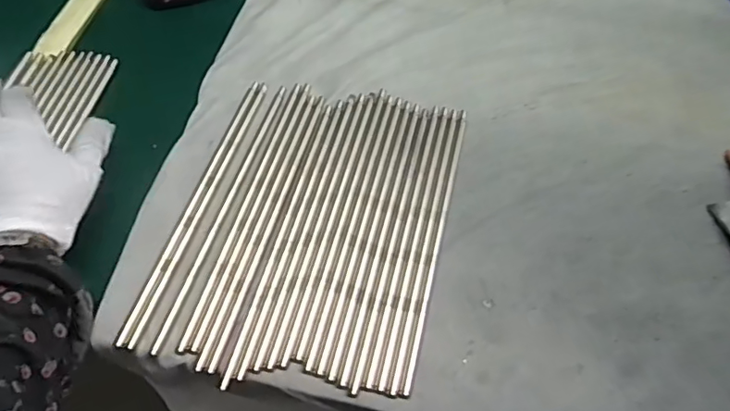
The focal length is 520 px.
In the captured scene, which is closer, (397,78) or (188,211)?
(188,211)

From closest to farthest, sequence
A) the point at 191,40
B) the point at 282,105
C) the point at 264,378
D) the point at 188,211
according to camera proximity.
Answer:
1. the point at 264,378
2. the point at 188,211
3. the point at 282,105
4. the point at 191,40

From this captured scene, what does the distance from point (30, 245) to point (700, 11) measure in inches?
22.86

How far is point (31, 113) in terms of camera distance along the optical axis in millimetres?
368

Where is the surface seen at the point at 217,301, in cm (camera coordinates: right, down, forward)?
(-9.9, 6.4, 36.3)

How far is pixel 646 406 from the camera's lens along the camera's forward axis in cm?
33.9

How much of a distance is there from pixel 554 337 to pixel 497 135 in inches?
6.35

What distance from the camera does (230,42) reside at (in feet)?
1.518

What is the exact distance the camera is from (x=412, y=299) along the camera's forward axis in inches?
14.19

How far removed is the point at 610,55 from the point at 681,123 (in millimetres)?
86

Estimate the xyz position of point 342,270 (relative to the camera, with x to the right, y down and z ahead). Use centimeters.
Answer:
(-1.5, 4.5, 37.1)

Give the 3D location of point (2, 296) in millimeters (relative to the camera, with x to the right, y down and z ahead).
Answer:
(-196, 48, 294)

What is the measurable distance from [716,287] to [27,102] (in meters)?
0.509

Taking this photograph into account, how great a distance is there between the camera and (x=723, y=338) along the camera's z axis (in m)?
0.357

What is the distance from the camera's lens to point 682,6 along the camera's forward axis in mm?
472

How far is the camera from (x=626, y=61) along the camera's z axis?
1.493 ft

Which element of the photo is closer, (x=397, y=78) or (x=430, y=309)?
(x=430, y=309)

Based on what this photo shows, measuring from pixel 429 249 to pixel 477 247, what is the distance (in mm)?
36

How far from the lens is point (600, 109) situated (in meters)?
0.438

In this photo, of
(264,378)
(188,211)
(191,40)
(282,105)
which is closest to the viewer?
(264,378)

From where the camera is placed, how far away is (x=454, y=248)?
1.248 feet

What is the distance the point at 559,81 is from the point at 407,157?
0.532 feet

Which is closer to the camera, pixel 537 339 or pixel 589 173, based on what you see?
pixel 537 339
